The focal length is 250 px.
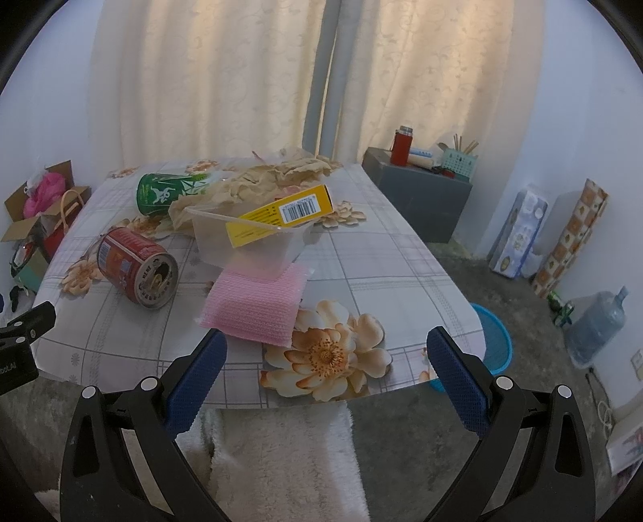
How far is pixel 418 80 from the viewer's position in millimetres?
974

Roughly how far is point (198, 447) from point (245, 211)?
0.229 metres

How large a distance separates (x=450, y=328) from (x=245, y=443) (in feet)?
0.754

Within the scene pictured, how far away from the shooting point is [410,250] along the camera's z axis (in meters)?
0.348

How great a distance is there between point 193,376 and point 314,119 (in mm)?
1195

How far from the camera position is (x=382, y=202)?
0.477 meters

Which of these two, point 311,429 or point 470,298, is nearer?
point 311,429

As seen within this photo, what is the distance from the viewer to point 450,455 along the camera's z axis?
0.498 m

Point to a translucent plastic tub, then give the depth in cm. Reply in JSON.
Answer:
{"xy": [249, 249], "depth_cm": 20.6}

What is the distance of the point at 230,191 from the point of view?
9.77 inches

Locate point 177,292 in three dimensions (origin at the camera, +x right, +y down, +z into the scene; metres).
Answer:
(-0.185, 0.033, 0.265)

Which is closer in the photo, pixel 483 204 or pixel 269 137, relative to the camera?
pixel 269 137

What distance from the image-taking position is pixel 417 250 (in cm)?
35.3

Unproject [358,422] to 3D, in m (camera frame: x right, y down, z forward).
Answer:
(0.087, 0.435, 0.583)

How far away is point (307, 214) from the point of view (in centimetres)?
23.3

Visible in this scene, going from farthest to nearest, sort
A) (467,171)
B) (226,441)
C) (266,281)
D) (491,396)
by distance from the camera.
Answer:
(467,171) → (266,281) → (226,441) → (491,396)

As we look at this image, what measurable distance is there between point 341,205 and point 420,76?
3.744ft

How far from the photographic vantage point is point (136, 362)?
184 millimetres

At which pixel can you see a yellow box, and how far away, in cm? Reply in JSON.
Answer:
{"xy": [281, 215], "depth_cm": 23.4}

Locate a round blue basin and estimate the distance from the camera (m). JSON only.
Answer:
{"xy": [492, 341], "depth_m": 0.618}
